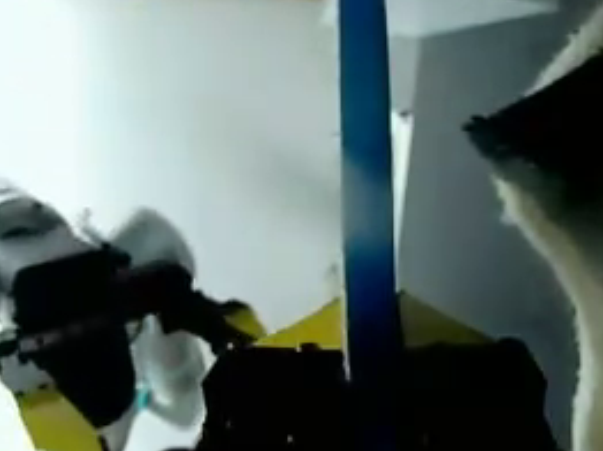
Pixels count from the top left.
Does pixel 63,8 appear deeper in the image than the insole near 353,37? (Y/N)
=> Y
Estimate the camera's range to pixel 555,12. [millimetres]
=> 267 millimetres
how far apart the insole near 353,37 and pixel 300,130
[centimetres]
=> 145.5 centimetres
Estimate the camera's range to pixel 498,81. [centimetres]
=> 36.9 centimetres
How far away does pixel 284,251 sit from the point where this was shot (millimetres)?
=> 1643 millimetres
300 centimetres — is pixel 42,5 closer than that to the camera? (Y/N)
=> Y
